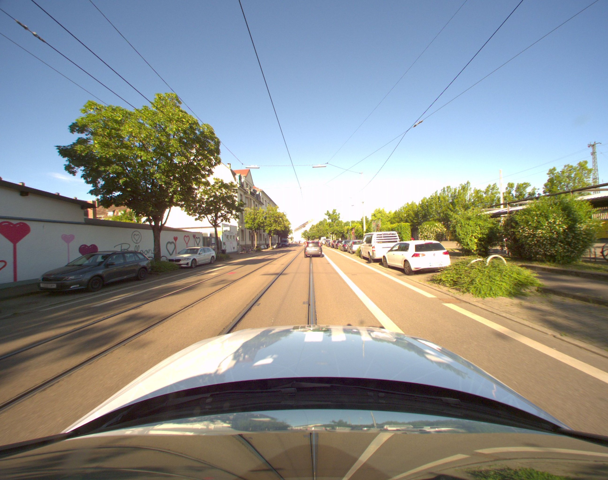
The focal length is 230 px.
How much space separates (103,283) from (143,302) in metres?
4.66

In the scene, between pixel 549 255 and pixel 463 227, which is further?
pixel 463 227

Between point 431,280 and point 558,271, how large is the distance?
372 cm

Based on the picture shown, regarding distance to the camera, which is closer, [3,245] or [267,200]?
[3,245]

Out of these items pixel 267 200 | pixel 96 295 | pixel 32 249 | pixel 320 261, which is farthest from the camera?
pixel 267 200

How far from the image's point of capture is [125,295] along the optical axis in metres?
7.47

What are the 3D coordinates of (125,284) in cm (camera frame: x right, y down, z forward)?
(-832, 204, 1033)

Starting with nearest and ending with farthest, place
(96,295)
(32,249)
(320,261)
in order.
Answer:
(96,295)
(32,249)
(320,261)

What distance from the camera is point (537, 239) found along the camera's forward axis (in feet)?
27.1

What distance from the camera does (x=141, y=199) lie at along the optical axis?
12.7 m

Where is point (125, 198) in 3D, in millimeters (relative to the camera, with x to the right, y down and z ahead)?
(-9290, -2035, 11588)

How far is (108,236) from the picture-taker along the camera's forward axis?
44.7 feet

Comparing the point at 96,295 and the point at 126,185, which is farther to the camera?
the point at 126,185

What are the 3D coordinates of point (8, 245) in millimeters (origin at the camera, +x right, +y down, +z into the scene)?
(-12010, 291, 9101)

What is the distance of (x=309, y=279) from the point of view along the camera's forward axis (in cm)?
884

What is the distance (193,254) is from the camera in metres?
16.6

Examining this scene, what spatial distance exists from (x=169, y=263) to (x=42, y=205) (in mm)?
6015

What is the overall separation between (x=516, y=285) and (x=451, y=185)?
44.8 m

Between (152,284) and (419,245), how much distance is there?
11405mm

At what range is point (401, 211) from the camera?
6228 cm

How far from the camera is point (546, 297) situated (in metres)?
5.44

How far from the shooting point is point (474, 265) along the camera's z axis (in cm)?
668

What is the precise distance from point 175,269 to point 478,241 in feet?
56.6
